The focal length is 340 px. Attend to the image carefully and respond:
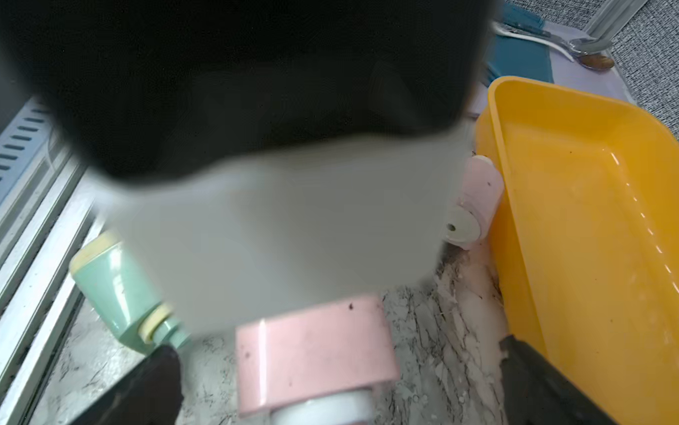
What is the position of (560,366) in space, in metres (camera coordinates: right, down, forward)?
(0.211, 0.135, 0.336)

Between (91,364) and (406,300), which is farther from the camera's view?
(406,300)

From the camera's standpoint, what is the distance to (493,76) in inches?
20.63

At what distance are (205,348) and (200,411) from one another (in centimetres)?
4.0

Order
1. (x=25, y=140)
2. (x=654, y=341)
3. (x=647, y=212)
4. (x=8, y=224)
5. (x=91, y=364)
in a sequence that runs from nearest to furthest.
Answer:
(x=91, y=364) → (x=8, y=224) → (x=25, y=140) → (x=654, y=341) → (x=647, y=212)

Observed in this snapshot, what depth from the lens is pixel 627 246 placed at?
0.413 metres

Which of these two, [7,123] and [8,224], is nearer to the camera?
[8,224]

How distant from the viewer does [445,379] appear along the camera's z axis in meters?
0.312

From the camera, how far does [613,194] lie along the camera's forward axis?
0.449 m

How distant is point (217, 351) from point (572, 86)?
639mm

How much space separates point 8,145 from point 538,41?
30.36 inches

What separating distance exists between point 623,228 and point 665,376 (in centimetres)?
15.6

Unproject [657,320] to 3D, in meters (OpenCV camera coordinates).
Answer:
(0.344, 0.107, 0.374)

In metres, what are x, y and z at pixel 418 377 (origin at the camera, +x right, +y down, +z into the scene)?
(0.069, 0.133, 0.308)

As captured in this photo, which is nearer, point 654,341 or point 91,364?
point 91,364

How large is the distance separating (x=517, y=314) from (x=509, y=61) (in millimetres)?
426

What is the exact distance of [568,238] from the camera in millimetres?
407

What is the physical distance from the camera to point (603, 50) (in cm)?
62.3

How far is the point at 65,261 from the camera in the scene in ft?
0.964

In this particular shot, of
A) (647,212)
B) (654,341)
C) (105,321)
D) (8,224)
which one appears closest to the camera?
(105,321)

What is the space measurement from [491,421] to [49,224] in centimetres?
41.9

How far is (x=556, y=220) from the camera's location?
0.415 meters

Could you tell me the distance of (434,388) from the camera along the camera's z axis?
1.007ft
